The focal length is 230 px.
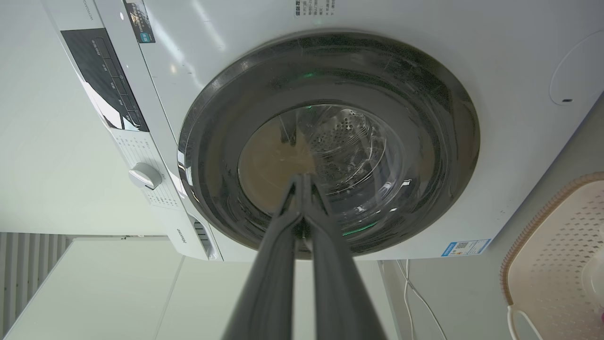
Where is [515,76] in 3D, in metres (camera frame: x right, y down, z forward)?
(0.321, -0.136, 0.334)

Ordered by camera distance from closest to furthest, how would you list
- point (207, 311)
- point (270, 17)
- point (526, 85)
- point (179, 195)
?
point (270, 17), point (526, 85), point (179, 195), point (207, 311)

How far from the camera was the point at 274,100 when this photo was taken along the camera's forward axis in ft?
1.00

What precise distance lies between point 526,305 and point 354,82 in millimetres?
519

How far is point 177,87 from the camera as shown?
35.3 centimetres

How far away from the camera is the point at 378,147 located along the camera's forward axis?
421 millimetres

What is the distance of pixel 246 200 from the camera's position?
464 millimetres

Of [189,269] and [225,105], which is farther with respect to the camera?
[189,269]

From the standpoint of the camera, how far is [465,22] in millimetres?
292

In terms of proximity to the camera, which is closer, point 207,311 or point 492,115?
point 492,115

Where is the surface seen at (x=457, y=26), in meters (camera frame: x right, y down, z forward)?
(0.205, -0.183, 0.294)

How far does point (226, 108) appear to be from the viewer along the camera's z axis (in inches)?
12.33

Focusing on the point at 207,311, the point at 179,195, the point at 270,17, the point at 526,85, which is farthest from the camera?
the point at 207,311

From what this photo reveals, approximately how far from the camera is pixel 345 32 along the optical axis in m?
0.28

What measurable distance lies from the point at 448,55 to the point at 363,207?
32.2 cm

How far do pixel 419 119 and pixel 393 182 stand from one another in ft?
0.50

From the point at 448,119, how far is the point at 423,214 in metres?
0.21

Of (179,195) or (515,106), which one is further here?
(179,195)

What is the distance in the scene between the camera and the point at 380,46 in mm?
280

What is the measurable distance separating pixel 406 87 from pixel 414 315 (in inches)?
47.04

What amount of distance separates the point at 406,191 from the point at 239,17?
389 mm

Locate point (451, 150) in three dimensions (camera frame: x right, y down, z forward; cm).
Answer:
(23.4, -2.5, 35.6)

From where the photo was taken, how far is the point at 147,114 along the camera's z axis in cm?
39.9
